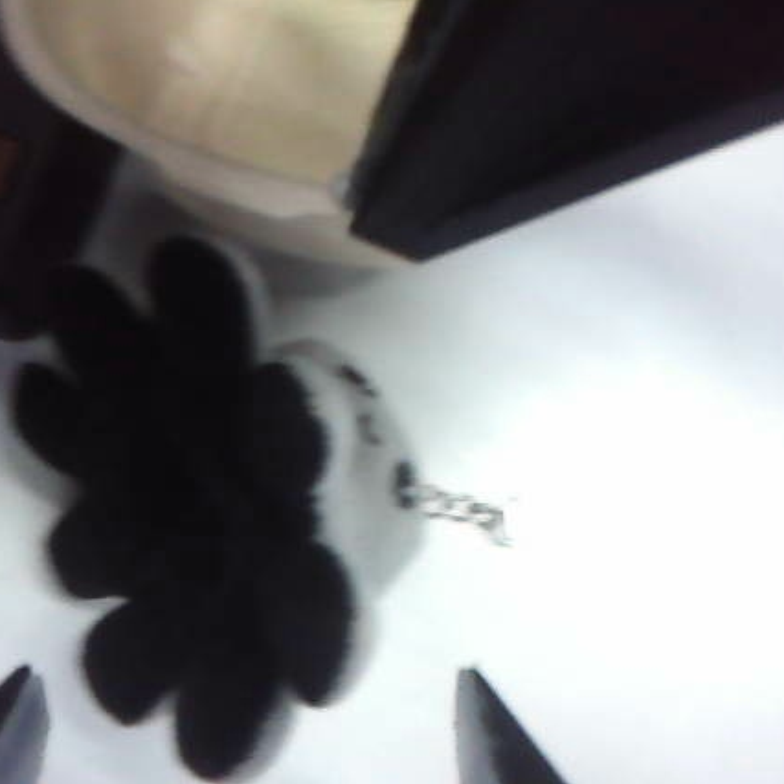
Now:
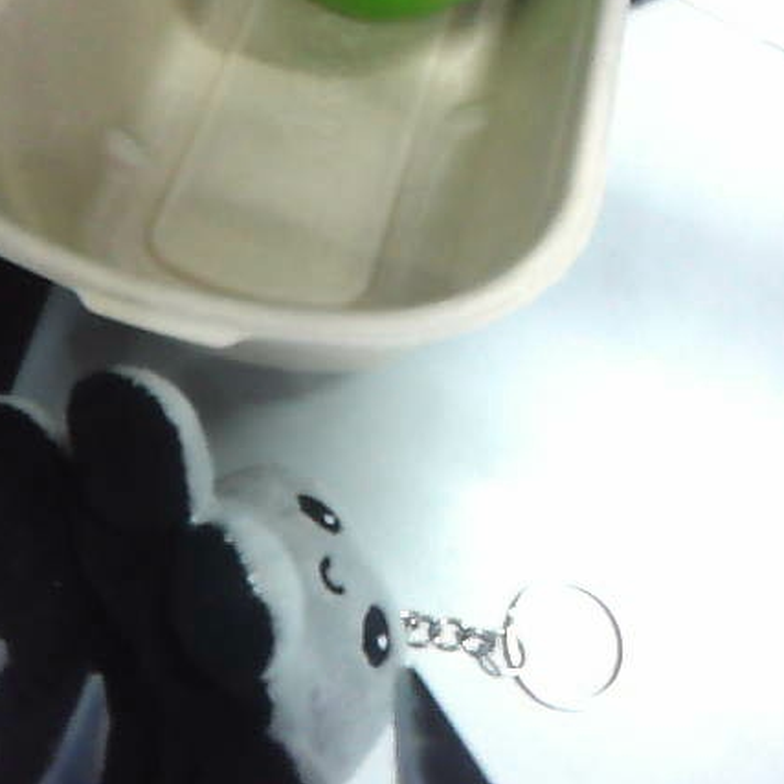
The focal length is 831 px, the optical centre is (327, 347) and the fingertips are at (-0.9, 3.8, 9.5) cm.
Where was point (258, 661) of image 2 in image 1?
[314, 474]
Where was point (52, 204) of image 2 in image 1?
[123, 97]
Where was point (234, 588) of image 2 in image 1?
[293, 408]
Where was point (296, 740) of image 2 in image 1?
[345, 548]
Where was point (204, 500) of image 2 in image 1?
[266, 348]
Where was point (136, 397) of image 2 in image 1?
[211, 255]
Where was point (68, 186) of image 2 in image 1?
[136, 83]
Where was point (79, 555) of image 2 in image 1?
[151, 394]
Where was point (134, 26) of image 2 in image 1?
out of view
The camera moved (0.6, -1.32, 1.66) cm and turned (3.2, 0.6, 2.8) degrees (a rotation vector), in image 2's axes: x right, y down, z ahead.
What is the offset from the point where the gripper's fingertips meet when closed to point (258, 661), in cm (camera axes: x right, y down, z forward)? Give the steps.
Same point in image 1: (314, 474)
Lens distortion: small
Corrected for the turn = (314, 474) rotated by (-3.2, -0.6, -2.8) degrees = (313, 523)
Shift in y = 523 - 661 = -138 px
Pixels from centre = 523 - 347 = 176 px
Depth = (focal length · move down - pixels from centre · move ahead) / shift = (831 · (-1.32) - 176 · 1.66) / (-138) = (-1096.92 - 292.16) / (-138) = -1389.08 / (-138) = 10.1 cm
Right of the camera = (x - centre x) · depth / focal length = (258 - 327) · 10.1 / 831 = -0.8 cm
Down from the camera = (y - centre y) · depth / focal length = (661 - 347) · 10.1 / 831 = 3.8 cm
Offset = (right, down, depth) - fingertips = (-0.8, 3.8, 10.1) - (-0.9, 3.8, 9.5) = (0.1, 0.0, 0.6) cm
Would closing now pinch that exact spot? maybe
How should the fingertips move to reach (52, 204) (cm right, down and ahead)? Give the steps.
Same point in image 1: (123, 97)
Lens distortion: small
Corrected for the turn = (123, 97) rotated by (-3.2, -0.6, -2.8) degrees = (106, 156)
Shift in x = 106 - 52 = 54 px
Pixels from centre = 106 - 327 = -221 px
Depth = (focal length · move right - pixels from centre · move ahead) / shift = (831 · 0.6 - (-221) · 1.66) / 54 = (498.6 - (-366.86)) / 54 = 865.46 / 54 = 16.0 cm
Right of the camera = (x - centre x) · depth / focal length = (52 - 327) · 16.0 / 831 = -5.3 cm
Down from the camera = (y - centre y) · depth / focal length = (204 - 347) · 16.0 / 831 = -2.8 cm
Offset = (right, down, depth) - fingertips = (-5.3, -2.8, 16.0) - (-0.9, 3.8, 9.5) = (-4.4, -6.6, 6.5) cm
Would closing now pinch that exact spot? no
